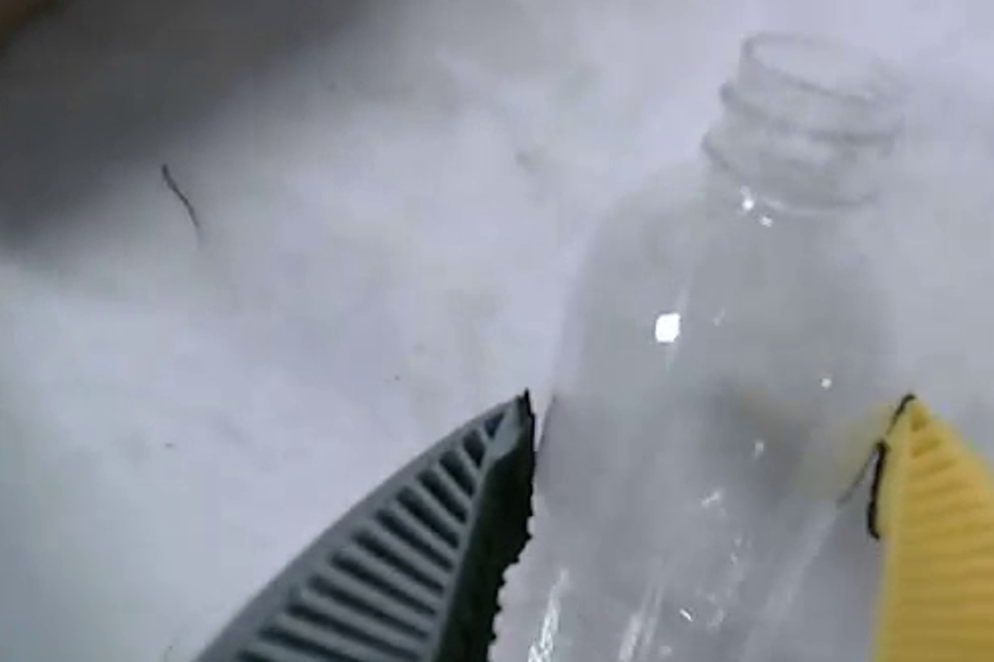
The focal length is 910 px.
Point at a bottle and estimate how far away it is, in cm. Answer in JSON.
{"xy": [723, 349], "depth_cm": 13.9}
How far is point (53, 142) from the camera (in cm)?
17.5
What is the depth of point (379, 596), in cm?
9.2
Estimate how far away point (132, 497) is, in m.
0.214
